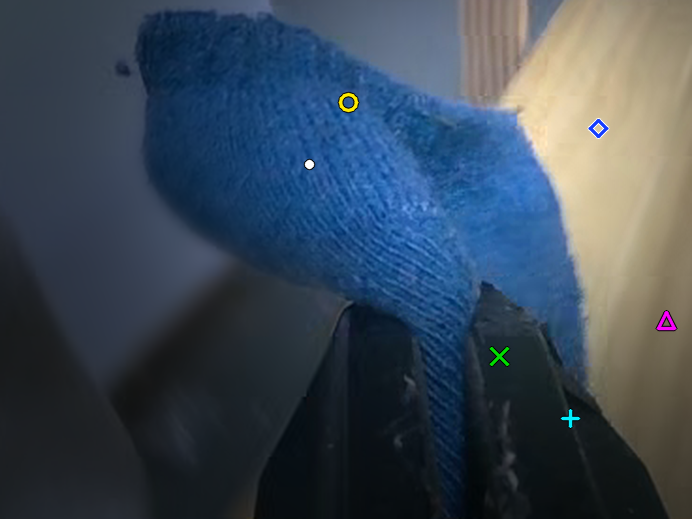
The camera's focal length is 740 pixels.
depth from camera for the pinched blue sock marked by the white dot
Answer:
The camera is 8.6 cm from the pinched blue sock marked by the white dot.
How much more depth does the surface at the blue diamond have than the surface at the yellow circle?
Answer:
Approximately 30.8 cm.
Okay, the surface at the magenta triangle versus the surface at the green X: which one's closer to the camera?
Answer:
It's the surface at the green X.
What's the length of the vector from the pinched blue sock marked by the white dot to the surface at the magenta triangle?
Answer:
My estimate is 26.7 cm.
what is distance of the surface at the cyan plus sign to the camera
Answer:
6.7 cm or so.
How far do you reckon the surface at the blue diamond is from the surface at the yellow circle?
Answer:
Straight line: 34.2 cm.
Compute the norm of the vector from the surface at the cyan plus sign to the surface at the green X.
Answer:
About 0.9 cm, straight-line.
